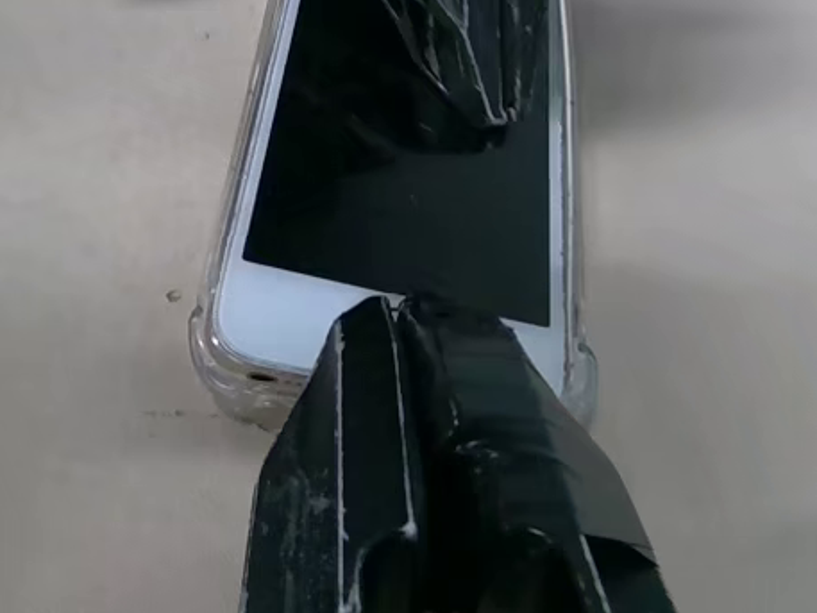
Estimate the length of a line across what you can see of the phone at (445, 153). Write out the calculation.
Real size ~ 5.8 cm
Endpoints: (235, 157), (575, 151)
Size in the image = sqrt((575 - 235)**2 + (157 - 151)**2) = 340 px
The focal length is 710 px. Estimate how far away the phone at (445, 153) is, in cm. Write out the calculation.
Distance = focal length * real size / size in the image = 710 * 5.8 / 340 = 12.1 cm
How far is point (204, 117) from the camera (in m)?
0.122
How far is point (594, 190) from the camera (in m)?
0.122
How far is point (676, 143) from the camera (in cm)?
12.7
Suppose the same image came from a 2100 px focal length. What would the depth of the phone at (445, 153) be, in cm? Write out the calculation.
Distance = focal length * real size / size in the image = 2100 * 5.8 / 340 = 35.8 cm
